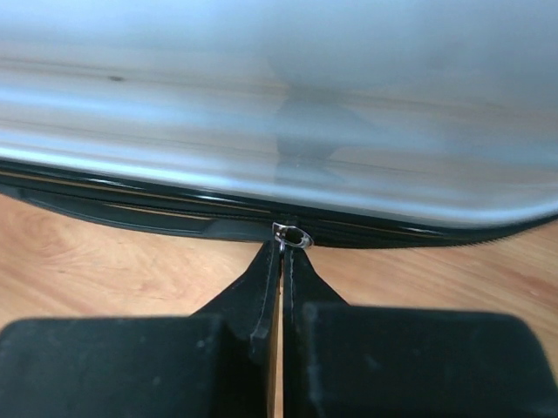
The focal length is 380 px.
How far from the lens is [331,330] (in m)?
0.033

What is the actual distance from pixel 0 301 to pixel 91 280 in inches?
3.01

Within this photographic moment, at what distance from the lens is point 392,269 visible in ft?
0.800

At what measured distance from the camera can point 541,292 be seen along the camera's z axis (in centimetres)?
22.7

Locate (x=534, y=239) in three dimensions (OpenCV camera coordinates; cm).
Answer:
(16.1, 1.9, 23.3)

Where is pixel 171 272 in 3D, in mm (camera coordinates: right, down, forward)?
(-77, 45, 266)

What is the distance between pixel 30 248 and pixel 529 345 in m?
0.334

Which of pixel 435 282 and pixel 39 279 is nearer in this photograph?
pixel 435 282

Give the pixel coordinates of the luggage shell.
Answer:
[280, 104]

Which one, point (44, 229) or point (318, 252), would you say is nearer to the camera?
point (318, 252)

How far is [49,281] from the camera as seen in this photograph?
280 millimetres

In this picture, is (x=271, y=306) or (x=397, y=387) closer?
(x=397, y=387)

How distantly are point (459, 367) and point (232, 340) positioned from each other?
2.3 cm

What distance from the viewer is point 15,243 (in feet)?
0.951

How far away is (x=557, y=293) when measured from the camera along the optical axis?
226mm

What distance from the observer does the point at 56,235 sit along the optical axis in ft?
0.938

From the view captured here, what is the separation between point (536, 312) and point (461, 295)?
4.4 cm

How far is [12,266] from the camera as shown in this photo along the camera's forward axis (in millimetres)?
287
